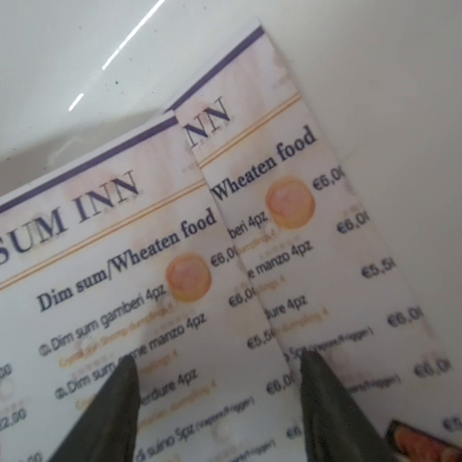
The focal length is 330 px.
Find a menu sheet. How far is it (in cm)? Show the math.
Position in the image: (330, 290)
Opposite edges: (265, 318), (390, 251)
Size in the image = sqrt((390 - 265)^2 + (318 - 251)^2) = 142 px
Actual size ≈ 3.7 cm
Depth = focal length * actual size / size in the image = 330 * 3.7 / 142 = 8.6 cm
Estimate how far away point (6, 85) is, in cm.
10.9
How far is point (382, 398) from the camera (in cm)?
8.6
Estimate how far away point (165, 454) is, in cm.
9.4
